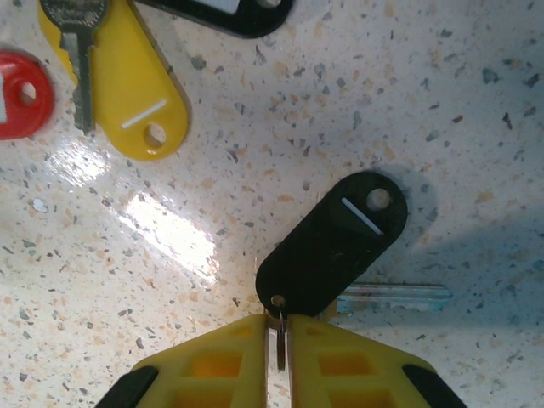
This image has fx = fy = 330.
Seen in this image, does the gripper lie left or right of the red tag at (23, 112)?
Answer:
right
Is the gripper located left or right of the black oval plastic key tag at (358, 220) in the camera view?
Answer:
left
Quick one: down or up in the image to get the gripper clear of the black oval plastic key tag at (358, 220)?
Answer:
down
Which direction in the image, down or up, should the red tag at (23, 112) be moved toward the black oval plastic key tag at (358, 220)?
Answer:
down
